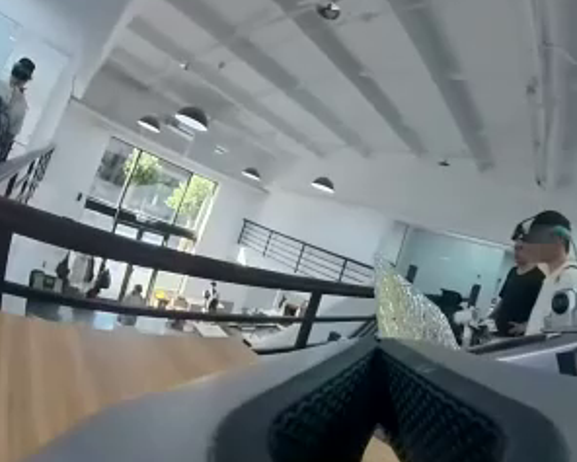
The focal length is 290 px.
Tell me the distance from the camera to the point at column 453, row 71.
roughly 2.76m
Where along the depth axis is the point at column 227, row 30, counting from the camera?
roughly 3.88m
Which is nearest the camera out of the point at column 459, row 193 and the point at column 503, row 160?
the point at column 503, row 160
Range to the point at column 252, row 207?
roughly 8.07m
